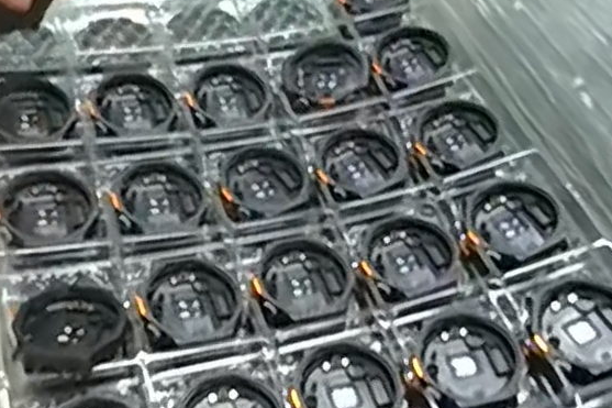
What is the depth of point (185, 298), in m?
0.37
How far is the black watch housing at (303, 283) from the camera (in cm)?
38.9
